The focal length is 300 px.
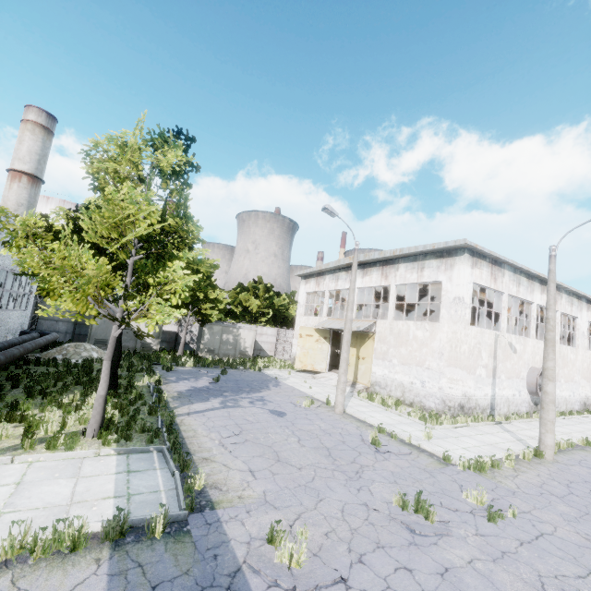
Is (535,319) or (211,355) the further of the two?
(211,355)

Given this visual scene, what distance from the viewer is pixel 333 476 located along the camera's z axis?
26.7 ft

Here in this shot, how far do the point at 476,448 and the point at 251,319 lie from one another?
2651 centimetres

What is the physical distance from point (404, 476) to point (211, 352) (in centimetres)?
2307

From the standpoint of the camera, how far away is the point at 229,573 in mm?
4586

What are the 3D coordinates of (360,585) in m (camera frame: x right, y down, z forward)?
(1.03, 4.60, 4.68)

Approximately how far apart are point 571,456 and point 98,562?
1731 cm

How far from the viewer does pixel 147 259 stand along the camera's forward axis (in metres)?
10.7

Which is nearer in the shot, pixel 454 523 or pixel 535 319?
pixel 454 523

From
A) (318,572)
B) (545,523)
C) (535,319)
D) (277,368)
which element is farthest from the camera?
(277,368)

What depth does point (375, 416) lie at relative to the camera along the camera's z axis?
49.6 feet

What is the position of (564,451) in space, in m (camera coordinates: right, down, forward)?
(12.28, 7.10, 13.48)

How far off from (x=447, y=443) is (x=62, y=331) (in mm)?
30412

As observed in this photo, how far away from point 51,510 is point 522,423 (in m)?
22.7

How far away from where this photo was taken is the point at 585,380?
83.9 ft

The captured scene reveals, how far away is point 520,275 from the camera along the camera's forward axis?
20.4 meters

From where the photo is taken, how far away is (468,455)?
11227 mm

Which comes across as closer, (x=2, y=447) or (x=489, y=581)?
(x=489, y=581)

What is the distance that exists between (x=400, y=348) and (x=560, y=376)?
14271 mm

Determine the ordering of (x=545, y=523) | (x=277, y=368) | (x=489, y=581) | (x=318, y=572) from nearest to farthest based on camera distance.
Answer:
(x=318, y=572) → (x=489, y=581) → (x=545, y=523) → (x=277, y=368)

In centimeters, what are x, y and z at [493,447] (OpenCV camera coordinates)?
(848, 650, 1265)

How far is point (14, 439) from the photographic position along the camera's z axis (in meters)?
7.93

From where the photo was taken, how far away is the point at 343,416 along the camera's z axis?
47.0ft
